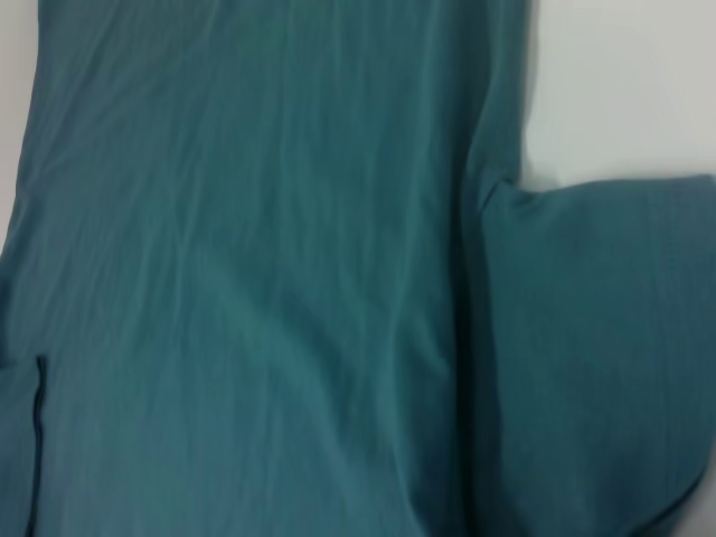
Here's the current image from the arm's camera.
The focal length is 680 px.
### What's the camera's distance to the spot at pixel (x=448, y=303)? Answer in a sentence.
Seen from the camera, the spot at pixel (x=448, y=303) lies at a depth of 10.0 in.

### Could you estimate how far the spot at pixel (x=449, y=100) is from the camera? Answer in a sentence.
In camera coordinates, the spot at pixel (x=449, y=100) has a depth of 11.4 in.

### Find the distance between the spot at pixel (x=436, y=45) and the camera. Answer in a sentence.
The camera sees the spot at pixel (x=436, y=45) at a depth of 12.0 in.

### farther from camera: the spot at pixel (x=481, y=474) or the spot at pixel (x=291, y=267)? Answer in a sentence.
Of the spot at pixel (x=481, y=474) and the spot at pixel (x=291, y=267), the one with the larger depth is the spot at pixel (x=291, y=267).

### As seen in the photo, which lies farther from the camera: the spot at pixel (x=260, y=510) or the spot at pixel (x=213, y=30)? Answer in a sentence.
For the spot at pixel (x=260, y=510) versus the spot at pixel (x=213, y=30), the deeper object is the spot at pixel (x=213, y=30).

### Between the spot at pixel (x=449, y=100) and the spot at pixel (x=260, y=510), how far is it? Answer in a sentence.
A string stretched from the spot at pixel (x=260, y=510) to the spot at pixel (x=449, y=100) would measure 7.8 in.

